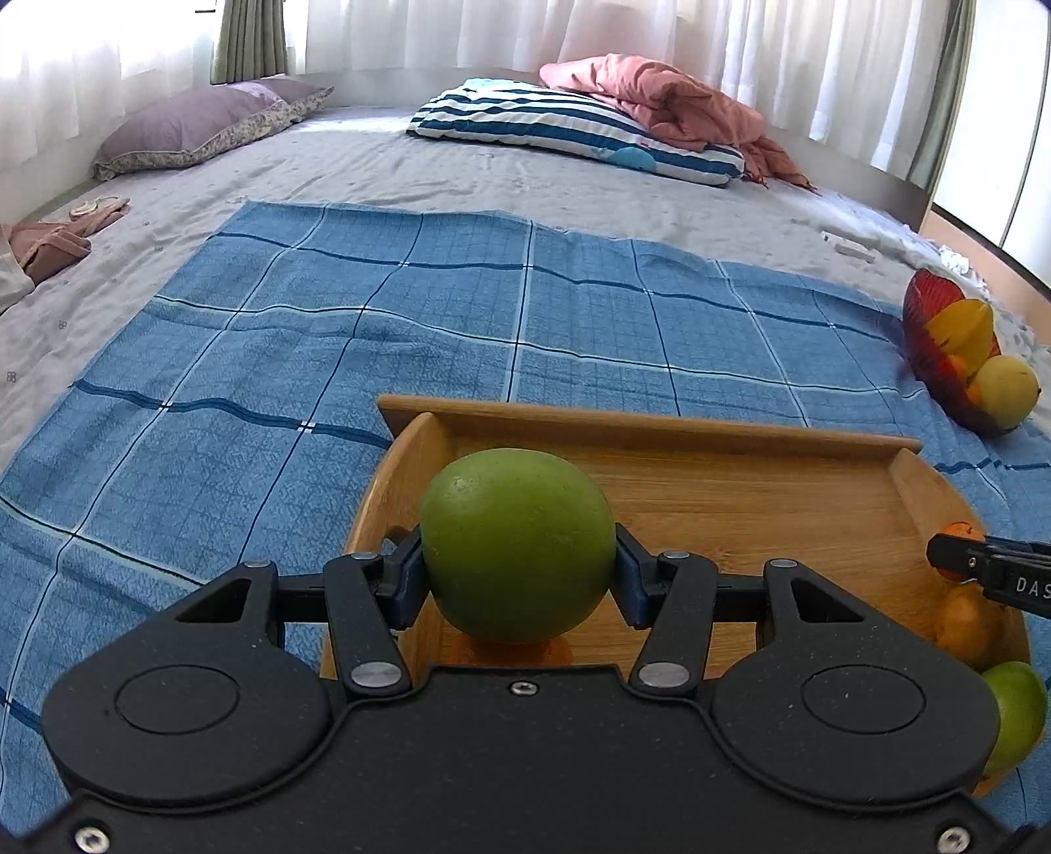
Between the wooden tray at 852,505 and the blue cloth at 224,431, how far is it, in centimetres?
38.0 cm
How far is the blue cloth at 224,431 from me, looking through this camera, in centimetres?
24.2 cm
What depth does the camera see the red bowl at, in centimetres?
41.2 cm
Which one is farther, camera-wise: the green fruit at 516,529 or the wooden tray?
the wooden tray
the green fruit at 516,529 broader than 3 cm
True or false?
true
